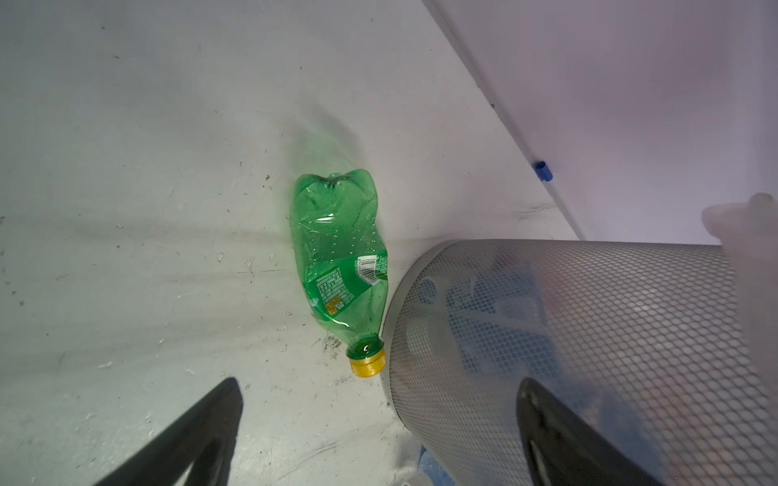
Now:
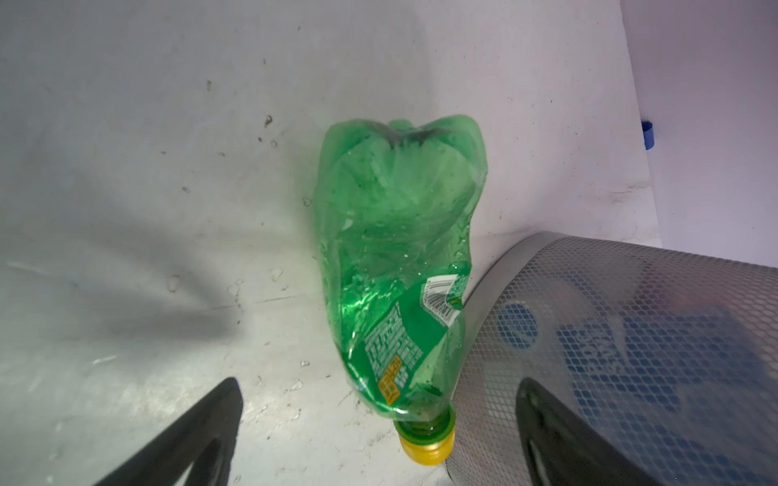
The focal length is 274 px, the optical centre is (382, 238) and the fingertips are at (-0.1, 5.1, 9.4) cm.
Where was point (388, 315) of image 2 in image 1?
[332, 272]
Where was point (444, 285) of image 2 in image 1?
[370, 263]
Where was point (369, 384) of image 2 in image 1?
[319, 303]
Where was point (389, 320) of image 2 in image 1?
[333, 275]
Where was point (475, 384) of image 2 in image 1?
[402, 334]
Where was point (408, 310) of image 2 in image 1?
[348, 277]
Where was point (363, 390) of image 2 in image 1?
[315, 306]
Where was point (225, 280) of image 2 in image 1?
[245, 257]
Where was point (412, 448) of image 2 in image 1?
[355, 364]
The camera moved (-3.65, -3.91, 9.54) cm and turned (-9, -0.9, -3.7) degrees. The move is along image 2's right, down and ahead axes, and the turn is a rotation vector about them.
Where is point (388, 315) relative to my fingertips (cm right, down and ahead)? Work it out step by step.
Same point in image 1: (332, 272)
Lens distortion: small
Corrected for the turn = (332, 272) rotated by (9, 0.9, 3.7) degrees = (336, 226)
Parallax in y = 226 - 315 = -89 px
Pixels from centre = 226 - 238 = -12 px
Depth = (focal length * move down - pixels from centre * move ahead) / parallax = (274 * (-3.91) - (-12) * 9.54) / (-89) = (-1071.34 - (-114.48)) / (-89) = -956.86 / (-89) = 10.8 cm
Right of the camera: about 0.3 cm
Down from the camera: about 2.8 cm
Offset = (right, down, depth) - fingertips = (0.3, 2.8, 10.8) - (-0.1, 5.1, 9.4) = (0.4, -2.3, 1.4) cm
Between the fingers? no
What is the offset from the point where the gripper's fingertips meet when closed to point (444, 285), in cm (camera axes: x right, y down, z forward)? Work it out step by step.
Same point in image 1: (370, 263)
Lens distortion: small
Corrected for the turn = (370, 263) rotated by (9, 0.9, 3.7) degrees = (374, 219)
Parallax in x = 374 - 444 = -70 px
Pixels from centre = 374 - 382 = -8 px
Depth = (focal length * move right - pixels from centre * move ahead) / parallax = (274 * (-3.65) - (-8) * 9.54) / (-70) = (-1000.1 - (-76.32)) / (-70) = -923.78 / (-70) = 13.2 cm
Right of the camera: about 3.0 cm
Down from the camera: about 2.1 cm
Offset = (right, down, depth) - fingertips = (3.0, 2.1, 13.2) - (-0.1, 5.1, 9.4) = (3.1, -3.0, 3.8) cm
Between the fingers? no
